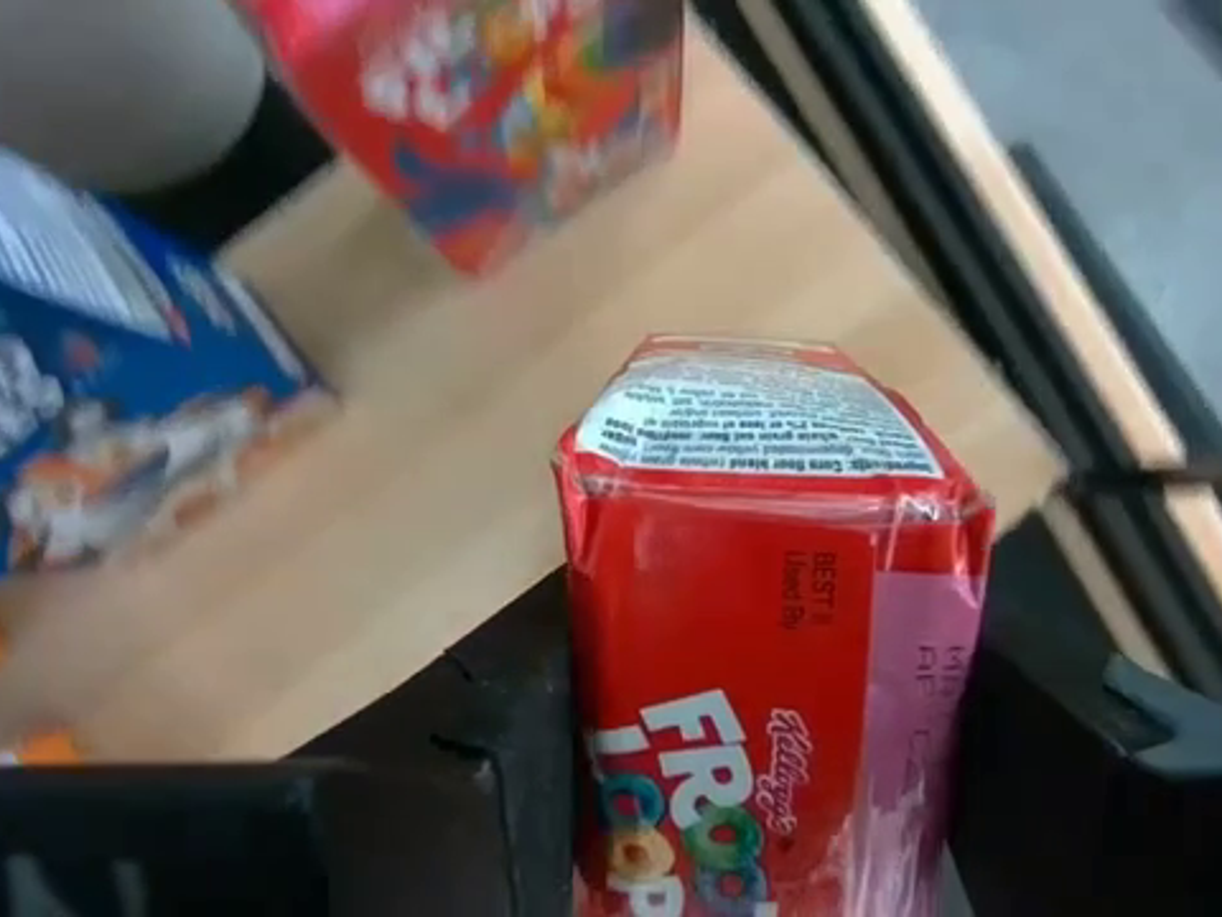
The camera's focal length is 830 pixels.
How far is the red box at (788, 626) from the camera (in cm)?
7.8
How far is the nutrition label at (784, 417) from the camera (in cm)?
9.1
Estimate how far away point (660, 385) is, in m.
0.098
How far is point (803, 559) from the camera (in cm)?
7.4
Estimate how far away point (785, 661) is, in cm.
7.7
